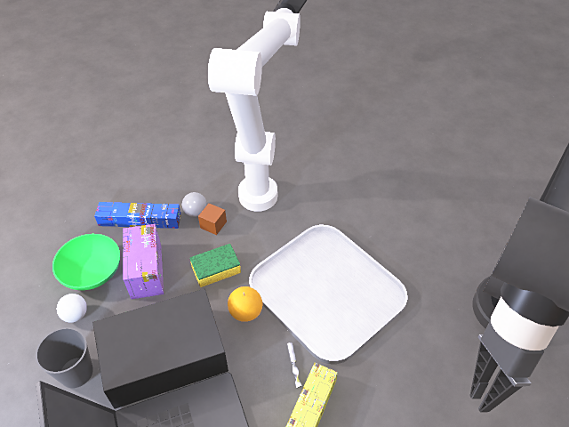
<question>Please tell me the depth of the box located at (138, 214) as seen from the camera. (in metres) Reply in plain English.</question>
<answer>The camera is separated from the box located at (138, 214) by 1.29 meters.</answer>
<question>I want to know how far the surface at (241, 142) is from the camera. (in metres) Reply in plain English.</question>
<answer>From the viewpoint of this photo, the surface at (241, 142) is 1.19 meters away.</answer>
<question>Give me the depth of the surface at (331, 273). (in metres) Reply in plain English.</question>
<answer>Looking through the camera, the surface at (331, 273) is about 1.23 meters away.</answer>
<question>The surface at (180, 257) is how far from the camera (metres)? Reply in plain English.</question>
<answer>From the look of it, the surface at (180, 257) is 1.26 meters from the camera.</answer>
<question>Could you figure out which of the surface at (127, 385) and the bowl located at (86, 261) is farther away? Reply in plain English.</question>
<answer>Comparing the bowl located at (86, 261) and the surface at (127, 385), the more distant object is the bowl located at (86, 261).</answer>
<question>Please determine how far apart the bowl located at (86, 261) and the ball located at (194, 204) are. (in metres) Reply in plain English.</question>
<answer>From the bowl located at (86, 261) to the ball located at (194, 204) it is 0.26 meters.</answer>
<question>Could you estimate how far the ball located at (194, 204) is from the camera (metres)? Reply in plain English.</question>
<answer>The camera sees the ball located at (194, 204) at a depth of 1.29 meters.</answer>
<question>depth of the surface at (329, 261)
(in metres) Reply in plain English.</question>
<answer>The depth of the surface at (329, 261) is 1.25 meters.</answer>
